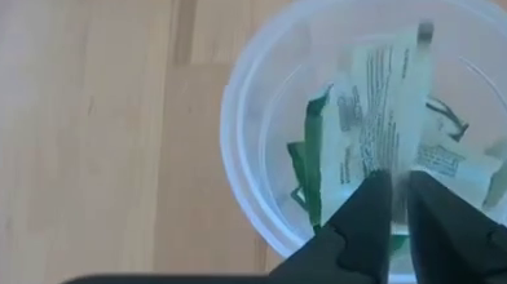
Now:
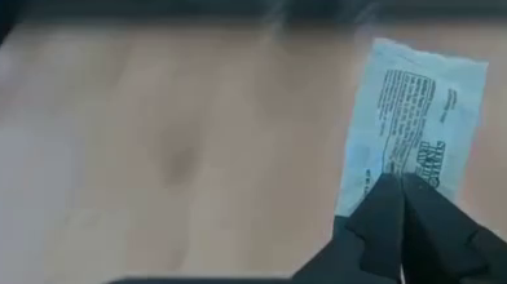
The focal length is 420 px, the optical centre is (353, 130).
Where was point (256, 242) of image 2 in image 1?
out of view
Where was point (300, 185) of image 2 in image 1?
out of view
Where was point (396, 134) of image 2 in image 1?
moved
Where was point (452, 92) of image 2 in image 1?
moved
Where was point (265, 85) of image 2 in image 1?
out of view
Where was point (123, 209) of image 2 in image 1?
out of view
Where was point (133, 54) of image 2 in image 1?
out of view
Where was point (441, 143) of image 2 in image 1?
moved
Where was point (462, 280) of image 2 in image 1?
on the gripper
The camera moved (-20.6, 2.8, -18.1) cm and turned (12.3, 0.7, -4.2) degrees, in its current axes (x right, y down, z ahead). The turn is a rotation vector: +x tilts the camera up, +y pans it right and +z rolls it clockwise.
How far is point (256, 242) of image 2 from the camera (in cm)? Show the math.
Same point in image 1: out of view, so can't triangulate
Depth ≈ 32.1 cm
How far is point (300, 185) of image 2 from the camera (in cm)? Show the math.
Same point in image 1: out of view, so can't triangulate
Depth ≈ 35.4 cm
